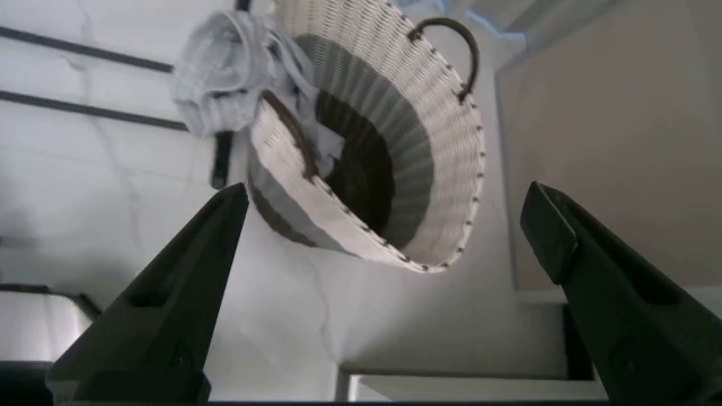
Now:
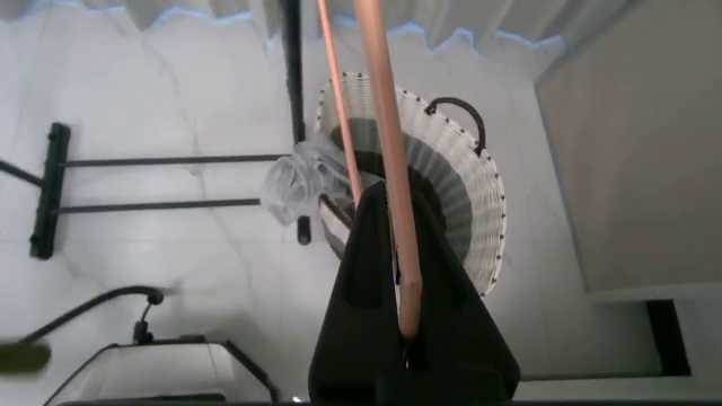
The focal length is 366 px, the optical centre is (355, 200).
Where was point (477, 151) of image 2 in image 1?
[460, 97]
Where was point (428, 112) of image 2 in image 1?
[411, 37]
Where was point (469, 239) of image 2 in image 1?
[426, 207]
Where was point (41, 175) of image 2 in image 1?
out of view
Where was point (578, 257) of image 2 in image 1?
[510, 255]
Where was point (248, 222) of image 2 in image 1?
[147, 148]
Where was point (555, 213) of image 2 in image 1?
[496, 207]
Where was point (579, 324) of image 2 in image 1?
[502, 322]
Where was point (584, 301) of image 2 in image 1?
[510, 300]
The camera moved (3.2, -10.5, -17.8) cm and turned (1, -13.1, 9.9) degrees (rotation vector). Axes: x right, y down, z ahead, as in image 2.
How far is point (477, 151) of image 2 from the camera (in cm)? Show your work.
Match in image 1: (460, 97)
Lens distortion: small
With the camera's turn undone = (460, 97) rotated by (-1, 13.1, -9.9) degrees = (536, 69)
Shift in y = 69 - 151 = -82 px
Pixels from centre = 69 - 200 = -131 px
Depth = (focal length × move down - pixels from centre × move ahead) / shift = (366 × (-10.5) - (-131) × (-17.8)) / (-82) = (-3843 - 2331.8) / (-82) = -6174.8 / (-82) = 75.3 cm
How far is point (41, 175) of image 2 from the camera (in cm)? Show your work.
Match in image 1: out of view, so can't triangulate
Estimated depth ≈ 107.1 cm
